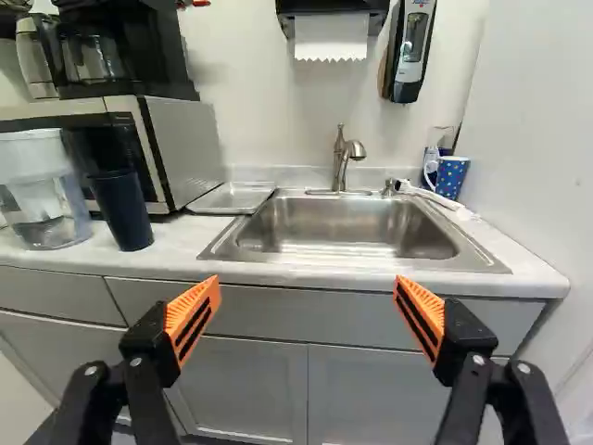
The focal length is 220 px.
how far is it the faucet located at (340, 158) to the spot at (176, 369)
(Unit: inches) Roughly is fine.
The faucet located at (340, 158) and the spot at (176, 369) are 31 inches apart.
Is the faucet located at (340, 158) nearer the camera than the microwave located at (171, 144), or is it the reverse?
Of the two, the faucet located at (340, 158) and the microwave located at (171, 144), the one nearest the camera is the microwave.
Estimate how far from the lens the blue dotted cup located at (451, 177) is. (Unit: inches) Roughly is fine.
The blue dotted cup located at (451, 177) lies at roughly 28 inches from the camera.
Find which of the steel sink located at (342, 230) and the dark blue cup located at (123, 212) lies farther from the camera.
Between the steel sink located at (342, 230) and the dark blue cup located at (123, 212), the greater distance from the camera belongs to the steel sink.
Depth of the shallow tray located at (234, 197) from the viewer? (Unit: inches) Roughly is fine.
Measured from the camera, the shallow tray located at (234, 197) is 34 inches away.
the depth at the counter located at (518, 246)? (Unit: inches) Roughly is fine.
The counter located at (518, 246) lies at roughly 19 inches from the camera.
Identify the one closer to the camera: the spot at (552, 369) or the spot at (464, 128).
Comparing the spot at (552, 369) and the spot at (464, 128), the smaller distance from the camera belongs to the spot at (552, 369).
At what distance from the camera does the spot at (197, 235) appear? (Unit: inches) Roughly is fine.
The range from the camera to the spot at (197, 235) is 22 inches.
